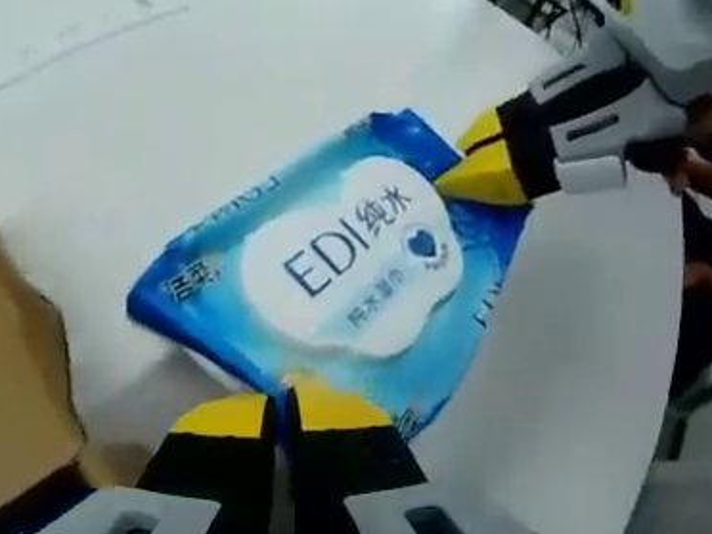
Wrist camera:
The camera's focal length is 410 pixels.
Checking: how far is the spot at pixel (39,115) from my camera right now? The depth is 0.198 metres.
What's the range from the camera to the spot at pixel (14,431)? I'd estimate 0.119 metres.
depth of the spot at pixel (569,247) About 0.295 metres from the camera.
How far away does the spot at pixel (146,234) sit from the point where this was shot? 0.193 metres, roughly.
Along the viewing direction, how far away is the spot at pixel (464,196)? It's 0.197 metres away.
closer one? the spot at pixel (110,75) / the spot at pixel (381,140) The spot at pixel (381,140) is closer.
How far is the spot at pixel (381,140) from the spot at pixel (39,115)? Around 0.230 metres.
